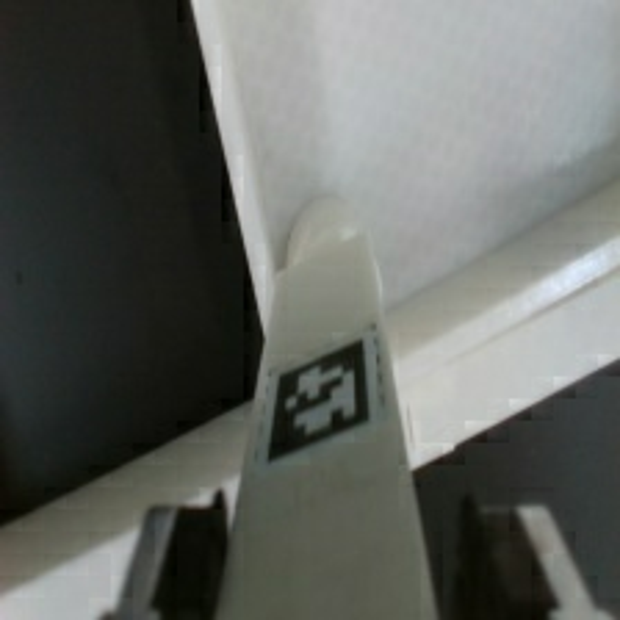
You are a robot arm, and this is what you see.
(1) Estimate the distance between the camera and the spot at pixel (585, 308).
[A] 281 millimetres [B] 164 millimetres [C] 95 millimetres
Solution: B
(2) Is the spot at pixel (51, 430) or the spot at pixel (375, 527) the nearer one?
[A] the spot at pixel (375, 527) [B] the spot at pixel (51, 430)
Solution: A
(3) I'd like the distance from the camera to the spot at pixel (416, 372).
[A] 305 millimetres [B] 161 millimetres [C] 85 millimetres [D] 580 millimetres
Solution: B
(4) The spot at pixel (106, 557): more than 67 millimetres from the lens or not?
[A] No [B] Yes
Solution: B
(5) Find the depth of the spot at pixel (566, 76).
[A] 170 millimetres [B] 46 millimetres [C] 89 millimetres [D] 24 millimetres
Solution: A
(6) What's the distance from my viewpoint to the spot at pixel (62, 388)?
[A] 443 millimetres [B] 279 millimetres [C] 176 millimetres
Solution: C
